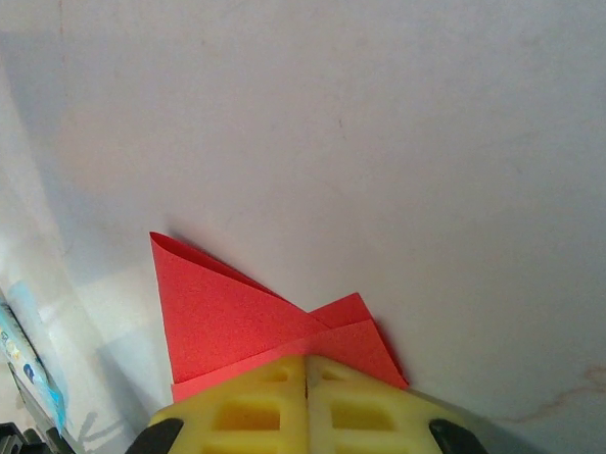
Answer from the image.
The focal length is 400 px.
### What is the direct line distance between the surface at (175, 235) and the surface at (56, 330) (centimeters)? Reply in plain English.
Straight-line distance, the surface at (175, 235) to the surface at (56, 330): 23.1 cm.

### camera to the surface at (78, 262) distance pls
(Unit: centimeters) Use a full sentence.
Along the camera's viewing axis, the surface at (78, 262) is 19.8 cm out.

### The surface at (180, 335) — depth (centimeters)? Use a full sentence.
The camera sees the surface at (180, 335) at a depth of 11.8 cm.

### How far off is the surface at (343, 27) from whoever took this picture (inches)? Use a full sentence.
From the lens, the surface at (343, 27) is about 2.4 in away.

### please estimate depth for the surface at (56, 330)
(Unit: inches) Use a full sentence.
The surface at (56, 330) appears at a camera distance of 11.3 in.

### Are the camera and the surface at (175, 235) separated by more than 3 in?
Yes.

